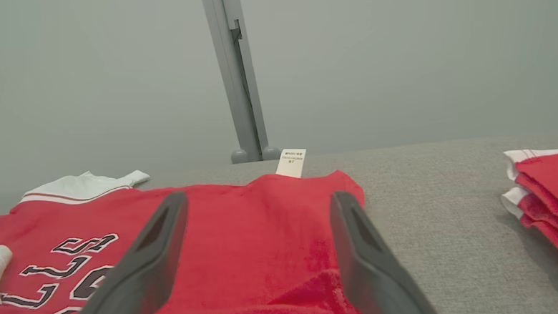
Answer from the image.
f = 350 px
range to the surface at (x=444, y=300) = 0.21m
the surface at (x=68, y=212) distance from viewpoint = 0.37m
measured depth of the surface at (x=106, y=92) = 0.74m
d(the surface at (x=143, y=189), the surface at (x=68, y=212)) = 0.08m
